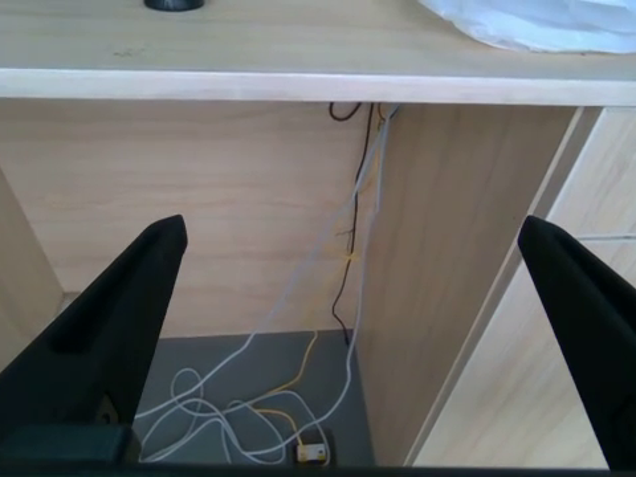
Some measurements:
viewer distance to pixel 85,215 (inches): 38
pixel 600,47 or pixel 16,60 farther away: pixel 600,47
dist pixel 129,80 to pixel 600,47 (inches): 14
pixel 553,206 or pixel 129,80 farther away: pixel 553,206
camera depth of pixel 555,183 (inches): 15
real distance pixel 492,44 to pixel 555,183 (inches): 5
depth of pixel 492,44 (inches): 14
